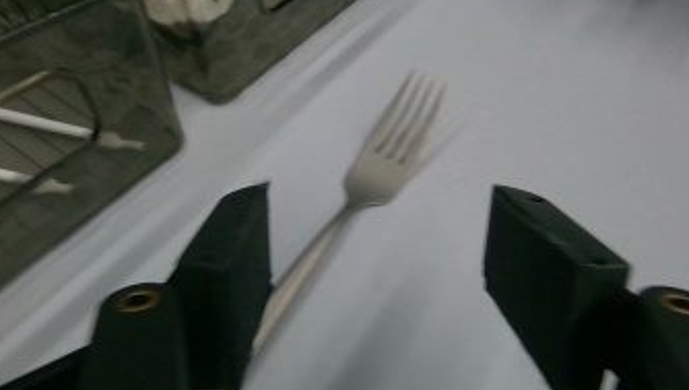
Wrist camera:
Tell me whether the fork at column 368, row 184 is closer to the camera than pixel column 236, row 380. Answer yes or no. No.
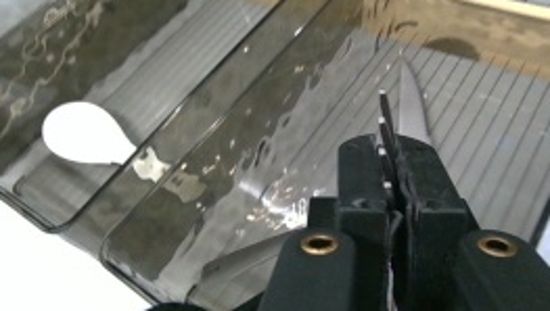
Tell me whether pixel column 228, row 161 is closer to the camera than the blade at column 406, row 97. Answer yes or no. Yes.
